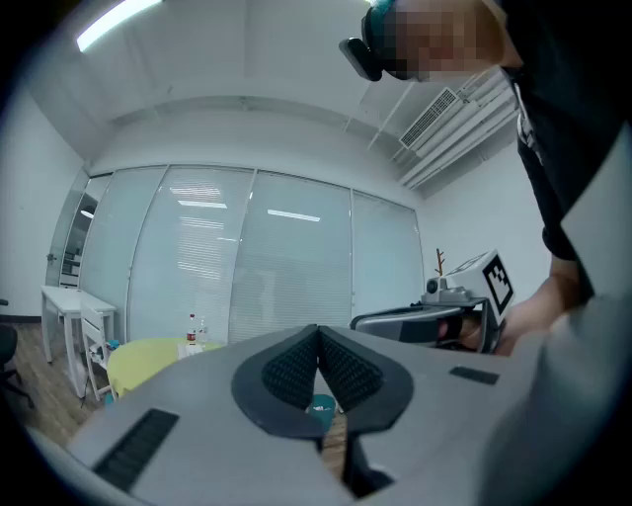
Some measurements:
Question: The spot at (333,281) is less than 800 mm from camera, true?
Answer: No

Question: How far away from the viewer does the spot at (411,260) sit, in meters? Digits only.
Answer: 1.689

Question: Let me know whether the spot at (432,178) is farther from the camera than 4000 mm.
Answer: No

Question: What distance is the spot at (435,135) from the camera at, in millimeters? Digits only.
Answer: 1226

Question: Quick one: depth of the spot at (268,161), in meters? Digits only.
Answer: 1.477

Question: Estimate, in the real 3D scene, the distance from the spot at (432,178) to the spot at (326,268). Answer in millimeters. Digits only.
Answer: 2320

